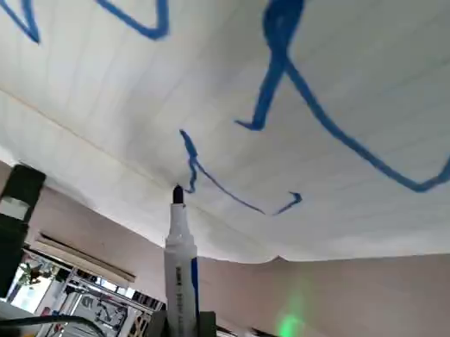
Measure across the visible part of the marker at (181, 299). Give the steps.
Real size ≈ 1.3 cm
Opposite edges: (167, 300), (197, 299)
Size in pixels = √((197 − 167)² + (300 − 299)²) = 30 px
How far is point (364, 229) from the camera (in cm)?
11.7
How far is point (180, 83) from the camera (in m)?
0.084
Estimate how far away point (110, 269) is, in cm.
71.7
